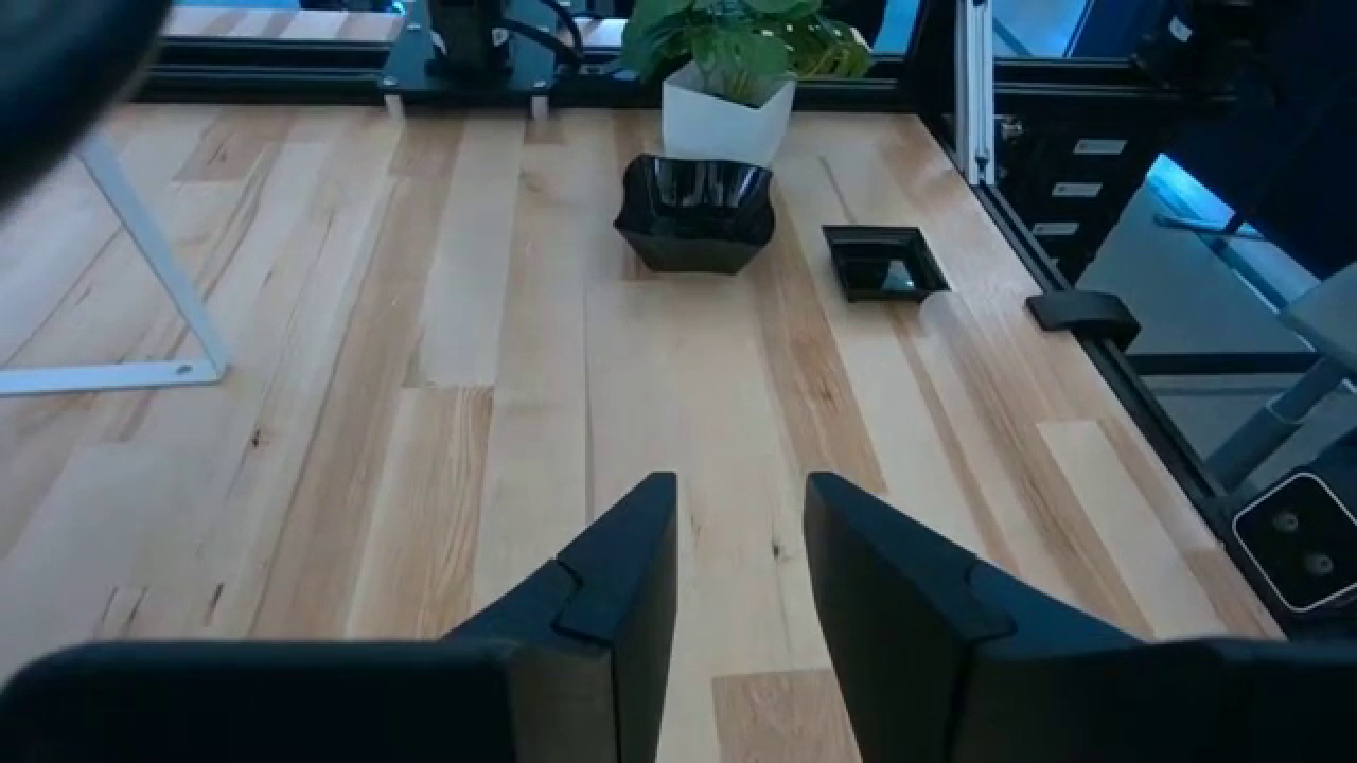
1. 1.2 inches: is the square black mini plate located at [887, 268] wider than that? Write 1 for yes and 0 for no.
1
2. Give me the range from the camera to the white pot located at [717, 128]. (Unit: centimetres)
42.9 centimetres.
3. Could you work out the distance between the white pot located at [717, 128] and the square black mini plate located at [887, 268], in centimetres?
13.7 centimetres.
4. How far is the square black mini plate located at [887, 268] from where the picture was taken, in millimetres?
410 millimetres.
